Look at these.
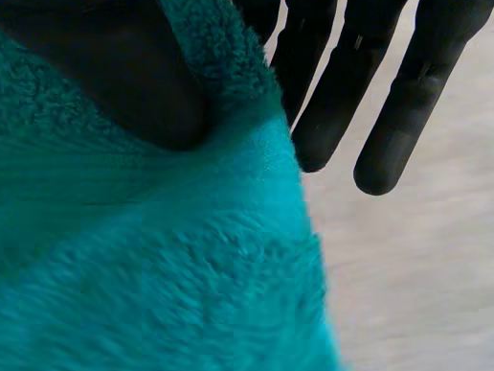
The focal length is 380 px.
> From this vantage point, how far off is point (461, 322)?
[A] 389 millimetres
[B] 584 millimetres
[B] 584 millimetres
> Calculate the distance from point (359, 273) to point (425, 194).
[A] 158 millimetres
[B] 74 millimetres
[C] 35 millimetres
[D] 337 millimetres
[A] 158 millimetres
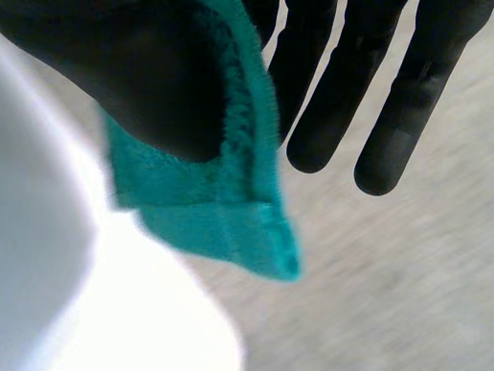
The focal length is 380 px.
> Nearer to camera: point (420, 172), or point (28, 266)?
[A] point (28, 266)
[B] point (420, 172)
[A] point (28, 266)
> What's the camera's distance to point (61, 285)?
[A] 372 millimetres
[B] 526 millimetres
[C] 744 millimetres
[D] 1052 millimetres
[A] 372 millimetres
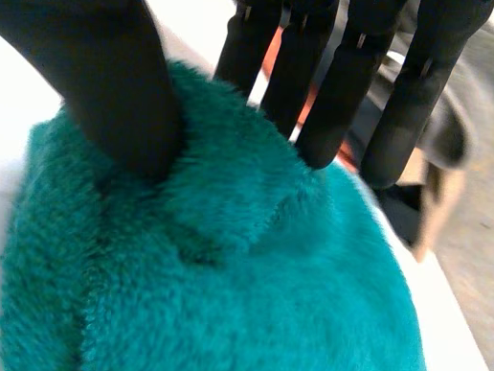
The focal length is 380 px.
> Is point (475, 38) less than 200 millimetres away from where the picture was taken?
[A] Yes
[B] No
[B] No
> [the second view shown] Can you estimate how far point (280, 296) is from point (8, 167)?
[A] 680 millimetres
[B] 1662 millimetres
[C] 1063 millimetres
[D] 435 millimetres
[D] 435 millimetres
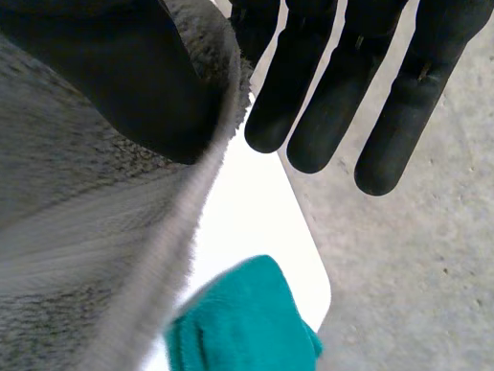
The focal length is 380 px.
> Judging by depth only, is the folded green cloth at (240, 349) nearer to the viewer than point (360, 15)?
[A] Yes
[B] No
[B] No
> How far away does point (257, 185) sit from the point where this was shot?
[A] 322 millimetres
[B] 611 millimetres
[B] 611 millimetres
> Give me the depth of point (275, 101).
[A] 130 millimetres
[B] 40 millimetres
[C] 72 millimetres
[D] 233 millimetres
[A] 130 millimetres
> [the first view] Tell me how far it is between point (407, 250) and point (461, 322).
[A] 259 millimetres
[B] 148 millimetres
[B] 148 millimetres
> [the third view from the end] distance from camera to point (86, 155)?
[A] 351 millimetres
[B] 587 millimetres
[B] 587 millimetres
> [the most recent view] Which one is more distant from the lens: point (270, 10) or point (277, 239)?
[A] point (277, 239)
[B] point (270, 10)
[A] point (277, 239)
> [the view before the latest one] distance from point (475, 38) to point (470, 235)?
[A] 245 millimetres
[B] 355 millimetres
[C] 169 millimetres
[B] 355 millimetres
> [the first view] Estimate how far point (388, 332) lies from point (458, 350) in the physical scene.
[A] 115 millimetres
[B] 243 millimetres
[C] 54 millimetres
[A] 115 millimetres
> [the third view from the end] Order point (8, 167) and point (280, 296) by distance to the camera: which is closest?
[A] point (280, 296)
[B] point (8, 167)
[B] point (8, 167)
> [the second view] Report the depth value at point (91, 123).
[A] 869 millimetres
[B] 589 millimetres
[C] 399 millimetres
[B] 589 millimetres
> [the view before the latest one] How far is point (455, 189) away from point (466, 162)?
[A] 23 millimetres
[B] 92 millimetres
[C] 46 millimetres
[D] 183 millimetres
[B] 92 millimetres
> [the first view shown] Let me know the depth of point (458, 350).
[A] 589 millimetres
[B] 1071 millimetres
[A] 589 millimetres
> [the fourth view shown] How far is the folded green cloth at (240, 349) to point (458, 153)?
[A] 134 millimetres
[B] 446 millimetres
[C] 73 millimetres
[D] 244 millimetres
[B] 446 millimetres
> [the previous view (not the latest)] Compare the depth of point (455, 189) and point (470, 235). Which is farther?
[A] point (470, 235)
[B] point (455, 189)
[A] point (470, 235)
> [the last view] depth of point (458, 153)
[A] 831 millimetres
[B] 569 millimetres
[B] 569 millimetres
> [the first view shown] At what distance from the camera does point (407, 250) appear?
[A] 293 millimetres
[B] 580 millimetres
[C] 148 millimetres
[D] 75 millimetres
[B] 580 millimetres
